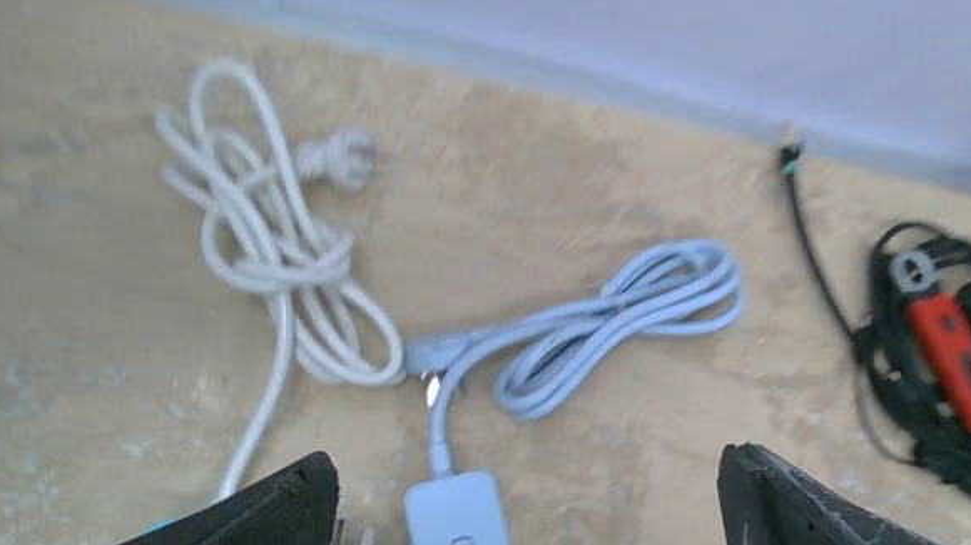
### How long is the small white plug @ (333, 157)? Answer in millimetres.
Approx. 43 millimetres.

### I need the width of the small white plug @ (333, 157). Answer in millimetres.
Approx. 28 millimetres.

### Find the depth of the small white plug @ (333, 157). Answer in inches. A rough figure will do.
Approx. 15 inches.

